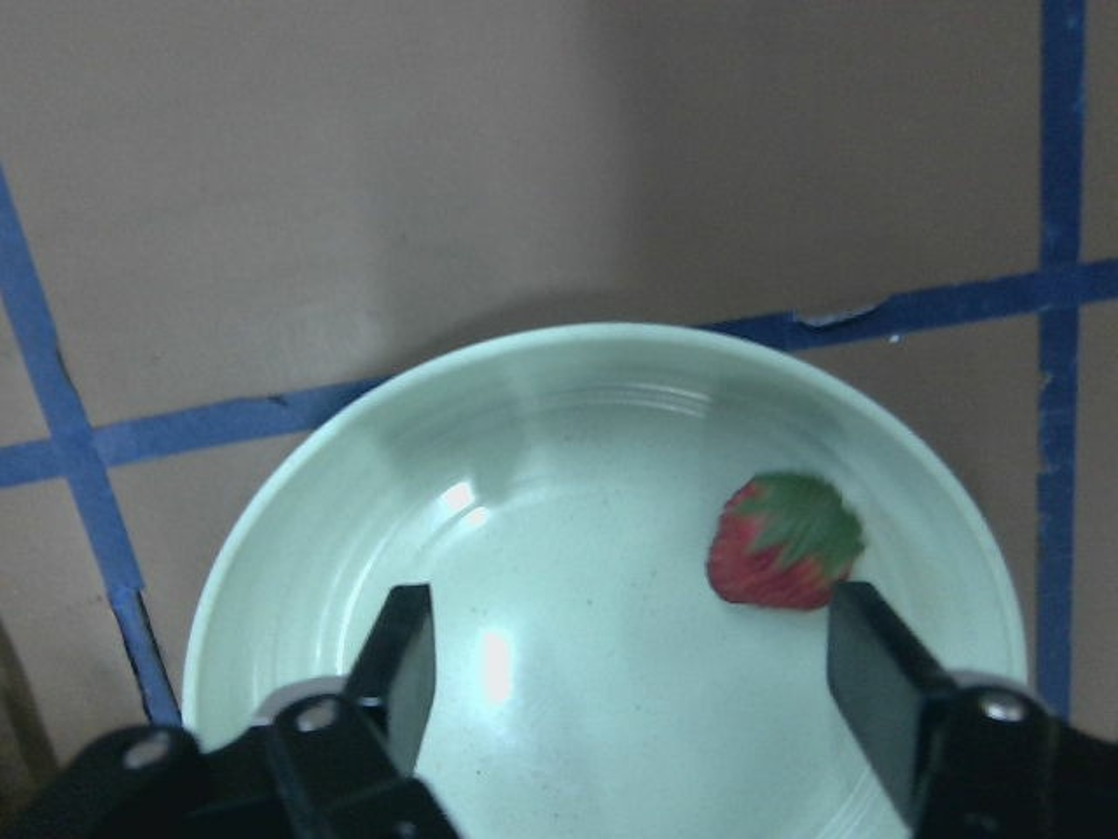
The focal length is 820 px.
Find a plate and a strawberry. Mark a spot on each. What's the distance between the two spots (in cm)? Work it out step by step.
Plate: pixel (545, 472), depth ~ 19.2 cm
Strawberry: pixel (786, 542), depth ~ 17.9 cm
Gap across the image ~ 5.5 cm
Depth gap = 19.2 - 17.9 = 1.3 cm
Distance = sqrt(gap across the image**2 + depth gap**2) = sqrt(5.5**2 + 1.3**2) = 5.7 cm
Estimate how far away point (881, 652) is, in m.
0.130
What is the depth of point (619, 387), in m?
0.179
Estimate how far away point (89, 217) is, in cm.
17.9
